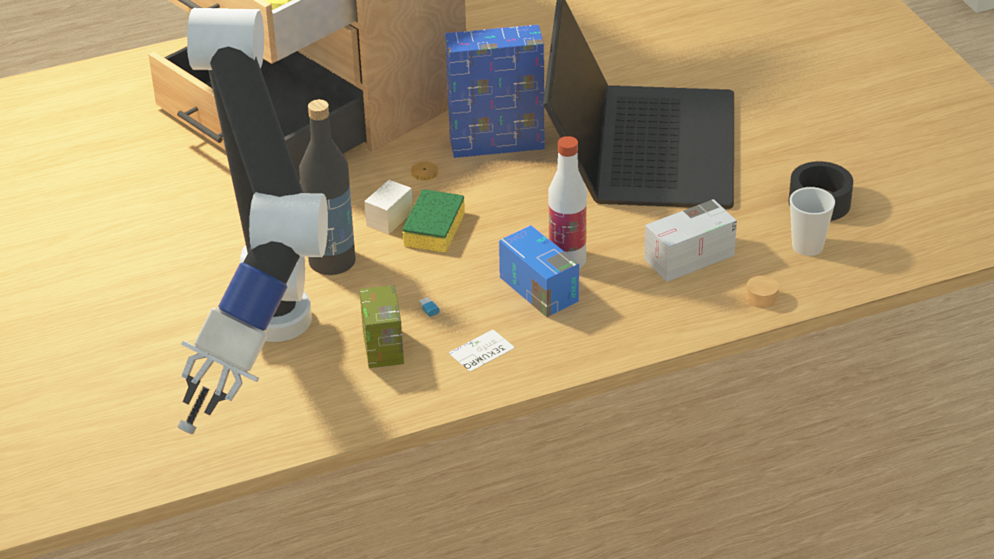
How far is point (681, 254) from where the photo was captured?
321.8cm

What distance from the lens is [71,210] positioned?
11.202ft

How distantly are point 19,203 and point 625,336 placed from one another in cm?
105.9

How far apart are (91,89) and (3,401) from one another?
2.709ft

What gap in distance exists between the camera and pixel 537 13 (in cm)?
386.0

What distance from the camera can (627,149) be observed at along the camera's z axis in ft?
11.465

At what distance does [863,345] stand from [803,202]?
3.530ft

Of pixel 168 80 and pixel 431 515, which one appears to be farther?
pixel 431 515

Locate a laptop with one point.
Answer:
(638, 130)

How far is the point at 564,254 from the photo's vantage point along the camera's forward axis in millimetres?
3175

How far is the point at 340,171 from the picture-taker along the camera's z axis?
315.9cm

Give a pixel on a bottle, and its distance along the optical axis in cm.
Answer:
(568, 203), 317.8 cm

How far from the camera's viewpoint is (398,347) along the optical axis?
307.6cm

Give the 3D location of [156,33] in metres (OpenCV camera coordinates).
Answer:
(-0.876, -0.633, 5.276)

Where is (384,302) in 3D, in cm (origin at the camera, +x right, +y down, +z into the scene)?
(-16.9, 3.4, 307.8)

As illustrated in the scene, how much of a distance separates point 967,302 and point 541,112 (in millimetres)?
1347

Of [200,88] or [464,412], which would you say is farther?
[200,88]

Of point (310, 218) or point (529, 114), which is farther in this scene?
point (529, 114)

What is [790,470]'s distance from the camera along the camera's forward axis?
4007 mm
